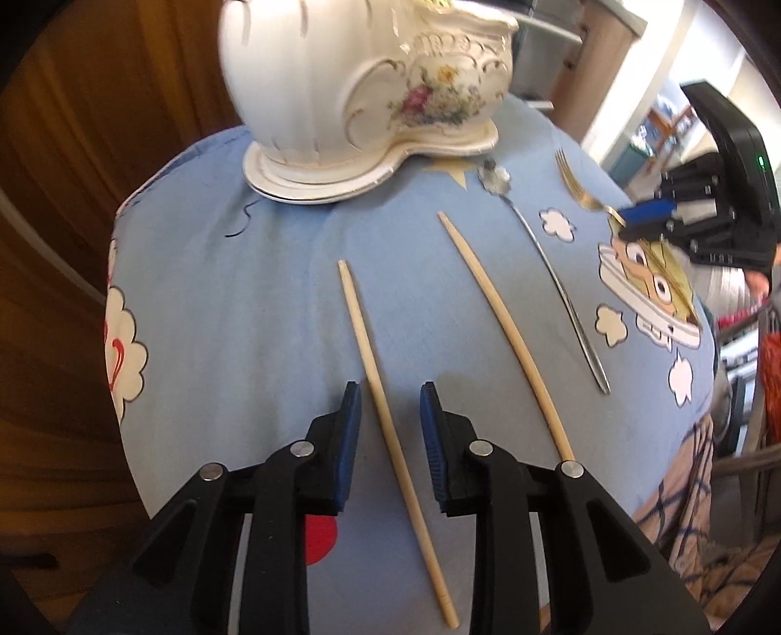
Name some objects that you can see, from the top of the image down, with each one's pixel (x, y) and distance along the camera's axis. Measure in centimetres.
- white ceramic saucer: [256, 174]; 15.1 cm
- long metal spoon: [495, 179]; 18.5 cm

